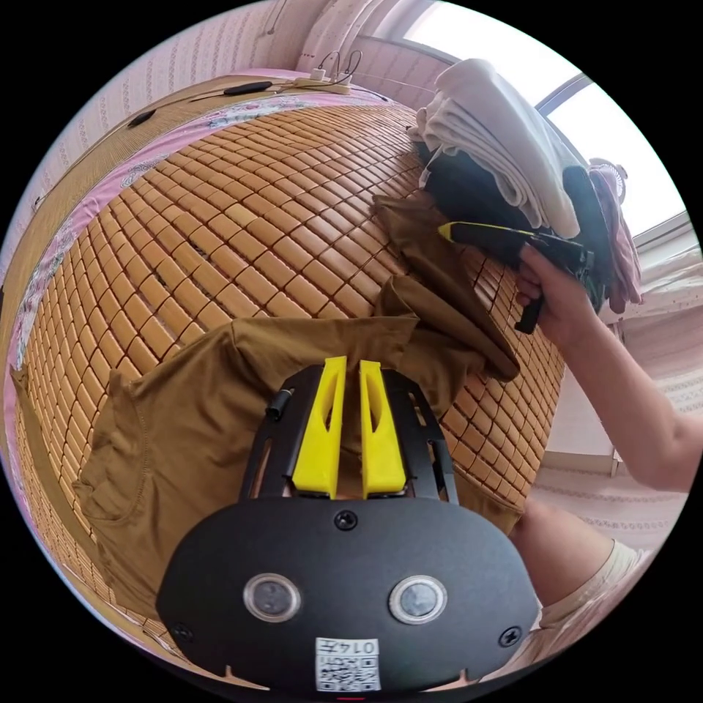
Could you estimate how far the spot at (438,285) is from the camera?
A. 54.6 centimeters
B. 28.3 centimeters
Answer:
B
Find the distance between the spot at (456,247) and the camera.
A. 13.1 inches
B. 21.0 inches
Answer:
A
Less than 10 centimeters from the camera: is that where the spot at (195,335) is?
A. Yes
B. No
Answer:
B
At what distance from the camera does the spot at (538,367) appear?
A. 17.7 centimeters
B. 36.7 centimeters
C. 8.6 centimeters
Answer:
B
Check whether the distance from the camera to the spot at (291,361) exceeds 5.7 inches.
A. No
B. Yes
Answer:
B
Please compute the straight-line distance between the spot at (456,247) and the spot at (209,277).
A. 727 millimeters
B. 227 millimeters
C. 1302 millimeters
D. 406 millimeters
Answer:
D
